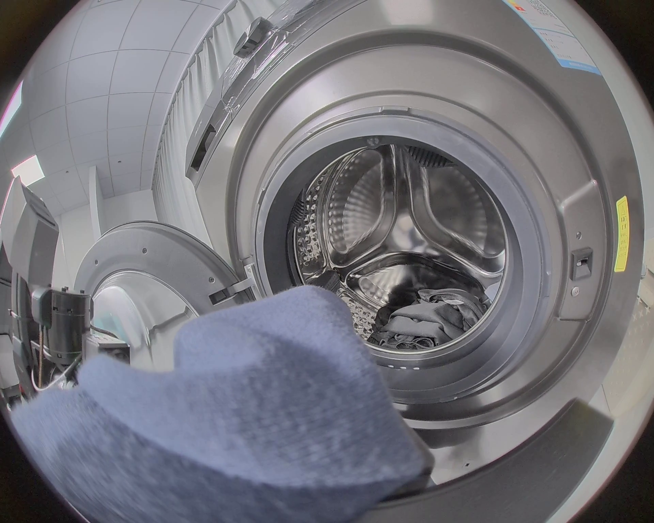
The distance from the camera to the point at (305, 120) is 14.6 cm.
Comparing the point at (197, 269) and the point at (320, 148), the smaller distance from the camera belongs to the point at (320, 148).
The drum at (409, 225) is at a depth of 38.1 cm.
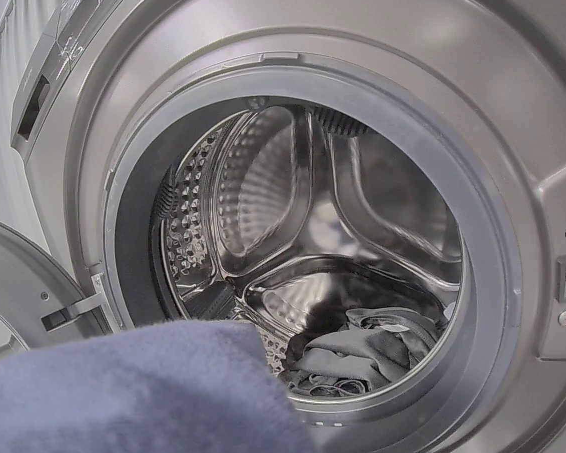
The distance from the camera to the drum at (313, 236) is 44.4 cm.
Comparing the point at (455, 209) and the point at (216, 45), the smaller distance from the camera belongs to the point at (455, 209).
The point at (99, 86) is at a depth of 17.7 cm.
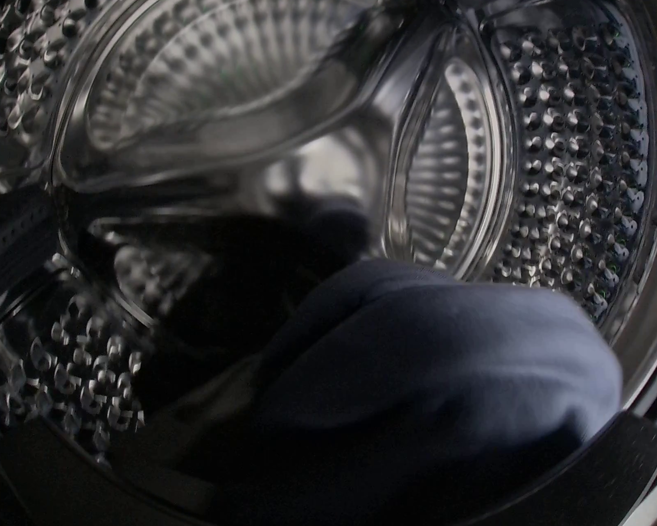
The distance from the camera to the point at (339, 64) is 11.0 cm.
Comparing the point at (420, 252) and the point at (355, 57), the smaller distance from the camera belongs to the point at (355, 57).
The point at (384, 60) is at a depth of 11.4 cm.
